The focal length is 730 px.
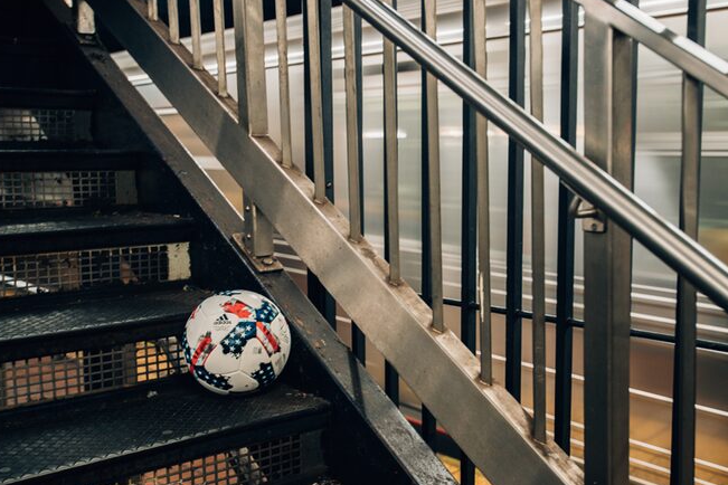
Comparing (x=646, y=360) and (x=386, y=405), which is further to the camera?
(x=646, y=360)

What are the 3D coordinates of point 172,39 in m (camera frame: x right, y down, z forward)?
(-0.63, -0.67, 2.44)

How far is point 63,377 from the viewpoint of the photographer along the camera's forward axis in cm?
195

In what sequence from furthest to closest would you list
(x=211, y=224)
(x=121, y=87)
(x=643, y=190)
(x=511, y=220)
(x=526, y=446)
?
(x=643, y=190), (x=121, y=87), (x=211, y=224), (x=511, y=220), (x=526, y=446)

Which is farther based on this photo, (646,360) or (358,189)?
(646,360)

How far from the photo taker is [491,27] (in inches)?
137

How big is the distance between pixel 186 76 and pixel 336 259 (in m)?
0.88

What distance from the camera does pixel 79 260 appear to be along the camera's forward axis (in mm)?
2245

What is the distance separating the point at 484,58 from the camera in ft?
5.19

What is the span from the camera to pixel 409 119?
13.2 feet

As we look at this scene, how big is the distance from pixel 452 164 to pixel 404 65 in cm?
58

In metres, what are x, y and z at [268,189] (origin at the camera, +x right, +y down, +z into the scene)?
(-0.26, -0.15, 2.04)

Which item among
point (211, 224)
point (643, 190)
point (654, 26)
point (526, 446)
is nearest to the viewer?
point (654, 26)

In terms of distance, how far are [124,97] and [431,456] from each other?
5.50 feet

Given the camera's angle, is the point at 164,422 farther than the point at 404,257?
No

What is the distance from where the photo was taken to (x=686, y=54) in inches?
46.1

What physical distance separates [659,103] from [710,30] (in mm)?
354

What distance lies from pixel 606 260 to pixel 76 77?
92.2 inches

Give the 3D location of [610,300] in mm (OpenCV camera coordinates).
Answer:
(454, 106, 1321)

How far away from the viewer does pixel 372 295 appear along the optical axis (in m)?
1.78

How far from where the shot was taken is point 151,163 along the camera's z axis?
2.52m

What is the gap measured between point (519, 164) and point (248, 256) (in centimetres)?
87

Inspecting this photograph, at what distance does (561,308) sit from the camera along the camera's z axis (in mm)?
1678
